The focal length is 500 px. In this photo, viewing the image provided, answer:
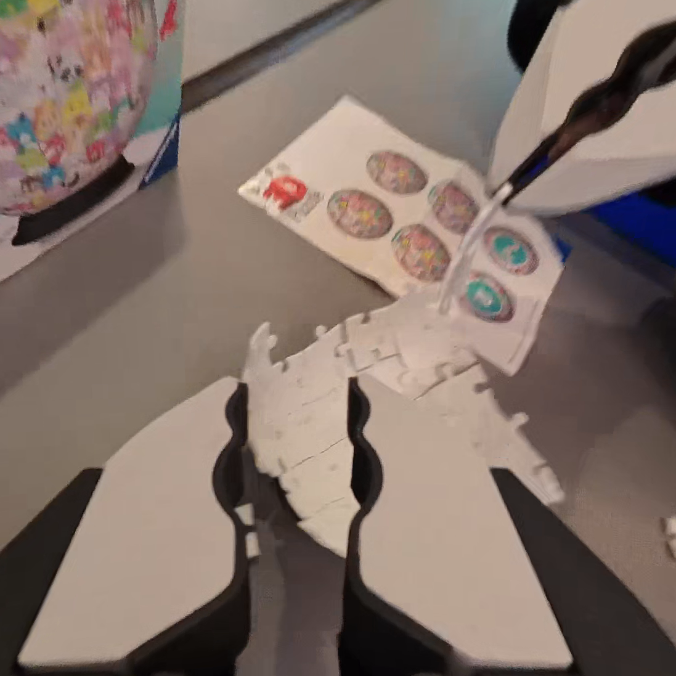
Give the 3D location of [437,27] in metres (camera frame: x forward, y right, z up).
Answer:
(0.532, 0.089, 0.283)

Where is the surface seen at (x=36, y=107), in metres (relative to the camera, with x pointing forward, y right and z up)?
(0.213, -0.125, 0.092)

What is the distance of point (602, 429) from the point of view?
1.045 ft

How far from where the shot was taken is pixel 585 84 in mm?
164

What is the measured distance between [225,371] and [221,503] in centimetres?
17.9

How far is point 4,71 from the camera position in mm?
193

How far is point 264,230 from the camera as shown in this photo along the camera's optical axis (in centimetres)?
32.2

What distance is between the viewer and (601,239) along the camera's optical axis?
430mm

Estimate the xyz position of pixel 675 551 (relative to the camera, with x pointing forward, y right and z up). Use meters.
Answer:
(0.283, 0.193, -0.125)

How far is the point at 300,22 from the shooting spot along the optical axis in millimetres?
461

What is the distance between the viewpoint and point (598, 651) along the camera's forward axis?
0.06 metres

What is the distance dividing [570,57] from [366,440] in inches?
5.35

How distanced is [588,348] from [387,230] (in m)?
0.16

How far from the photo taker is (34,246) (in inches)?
9.95

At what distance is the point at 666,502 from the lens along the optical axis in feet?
0.99
